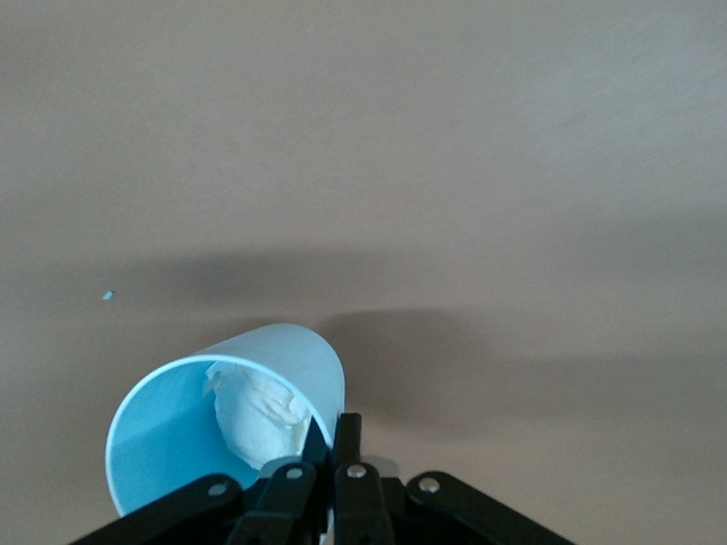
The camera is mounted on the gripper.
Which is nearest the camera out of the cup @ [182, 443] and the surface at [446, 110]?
The cup @ [182, 443]
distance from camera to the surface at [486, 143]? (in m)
0.224 m
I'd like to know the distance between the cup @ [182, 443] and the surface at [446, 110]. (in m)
0.198 m
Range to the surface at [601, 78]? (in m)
0.211 m
